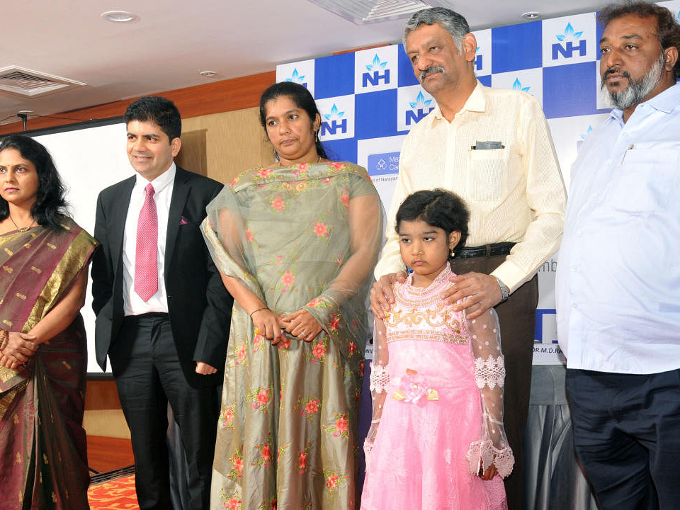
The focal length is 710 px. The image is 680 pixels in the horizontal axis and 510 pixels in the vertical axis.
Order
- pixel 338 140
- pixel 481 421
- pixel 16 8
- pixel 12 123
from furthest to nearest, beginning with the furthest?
1. pixel 12 123
2. pixel 338 140
3. pixel 16 8
4. pixel 481 421

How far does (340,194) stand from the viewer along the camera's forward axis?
2.51 m

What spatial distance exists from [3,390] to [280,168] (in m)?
1.40

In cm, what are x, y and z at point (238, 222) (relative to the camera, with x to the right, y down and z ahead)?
(-37, -12, 257)

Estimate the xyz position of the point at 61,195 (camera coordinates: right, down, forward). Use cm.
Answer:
(-121, -26, 310)

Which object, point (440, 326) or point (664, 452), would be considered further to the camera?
point (440, 326)

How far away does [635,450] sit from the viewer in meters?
1.80

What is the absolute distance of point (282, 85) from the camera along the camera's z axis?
8.70ft

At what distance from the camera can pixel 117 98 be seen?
19.5ft

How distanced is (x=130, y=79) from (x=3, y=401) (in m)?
3.21

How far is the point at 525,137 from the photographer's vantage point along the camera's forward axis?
214cm

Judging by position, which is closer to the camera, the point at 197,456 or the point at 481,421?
the point at 481,421

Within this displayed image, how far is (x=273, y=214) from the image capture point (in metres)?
2.53

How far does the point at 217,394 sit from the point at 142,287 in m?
0.53

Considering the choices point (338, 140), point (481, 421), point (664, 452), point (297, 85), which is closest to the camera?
point (664, 452)

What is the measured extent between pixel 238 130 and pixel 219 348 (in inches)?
118

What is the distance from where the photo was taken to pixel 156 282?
113 inches

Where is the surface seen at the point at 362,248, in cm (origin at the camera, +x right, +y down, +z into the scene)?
(8, -2, 249)

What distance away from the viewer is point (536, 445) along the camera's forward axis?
2388 millimetres

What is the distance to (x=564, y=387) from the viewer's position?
2397 mm

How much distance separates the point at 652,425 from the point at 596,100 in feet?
9.14

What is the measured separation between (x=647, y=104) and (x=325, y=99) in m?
3.28

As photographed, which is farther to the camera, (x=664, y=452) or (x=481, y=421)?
(x=481, y=421)
